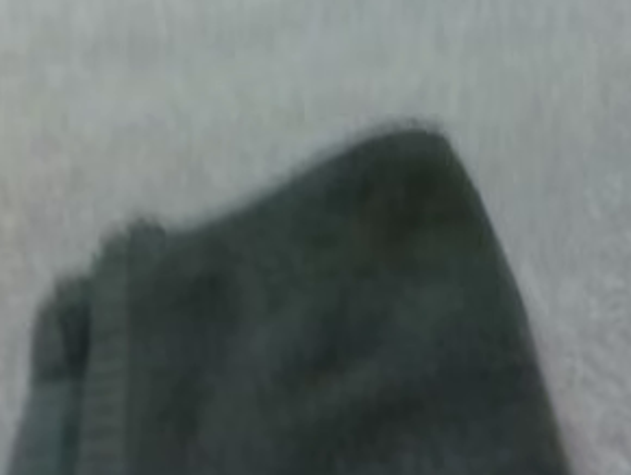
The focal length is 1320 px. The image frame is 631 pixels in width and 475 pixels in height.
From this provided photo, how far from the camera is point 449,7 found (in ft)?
1.633

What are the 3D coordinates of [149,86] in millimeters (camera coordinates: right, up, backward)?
(-60, 55, -490)

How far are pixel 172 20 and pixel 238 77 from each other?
3.9cm

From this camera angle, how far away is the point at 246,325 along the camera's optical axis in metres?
0.387

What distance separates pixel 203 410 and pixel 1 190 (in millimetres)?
141

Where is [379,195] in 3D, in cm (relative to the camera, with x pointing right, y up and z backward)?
(2.0, 1.3, -41.2)

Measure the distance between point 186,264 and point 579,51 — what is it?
0.166 m

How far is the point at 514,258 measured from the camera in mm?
421

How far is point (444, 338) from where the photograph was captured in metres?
0.379

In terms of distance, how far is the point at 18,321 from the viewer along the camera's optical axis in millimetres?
430

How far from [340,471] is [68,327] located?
107 mm

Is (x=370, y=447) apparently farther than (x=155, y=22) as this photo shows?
No

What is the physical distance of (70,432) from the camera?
379 millimetres

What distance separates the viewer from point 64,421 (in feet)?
1.261

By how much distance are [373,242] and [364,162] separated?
0.108 feet

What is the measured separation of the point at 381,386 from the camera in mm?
370

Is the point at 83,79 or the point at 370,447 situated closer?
the point at 370,447

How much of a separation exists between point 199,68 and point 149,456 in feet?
0.576

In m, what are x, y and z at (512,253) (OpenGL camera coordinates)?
(0.063, -0.005, -0.421)

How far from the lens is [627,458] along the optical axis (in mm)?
366
